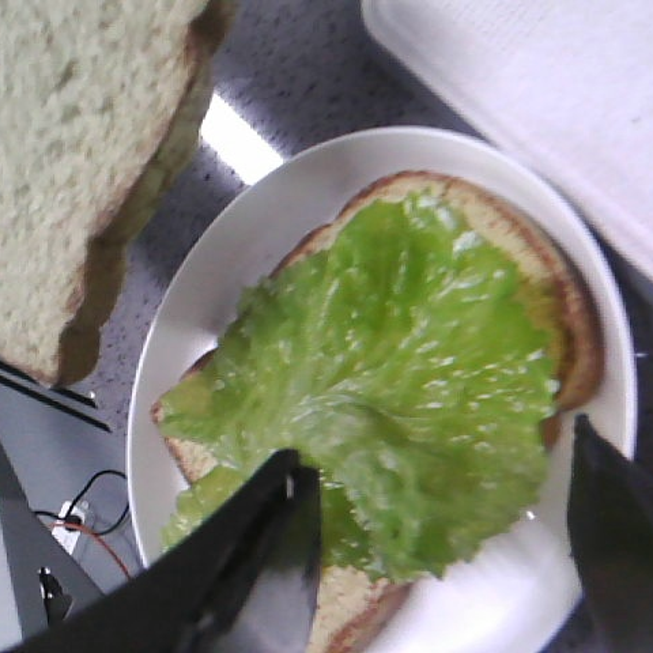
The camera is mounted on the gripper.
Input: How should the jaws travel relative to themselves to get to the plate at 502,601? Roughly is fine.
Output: Right by 2 centimetres, down by 7 centimetres, forward by 5 centimetres
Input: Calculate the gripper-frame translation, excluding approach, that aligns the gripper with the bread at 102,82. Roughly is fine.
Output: Left by 9 centimetres, up by 6 centimetres
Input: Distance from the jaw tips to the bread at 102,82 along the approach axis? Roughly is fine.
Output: 9 centimetres
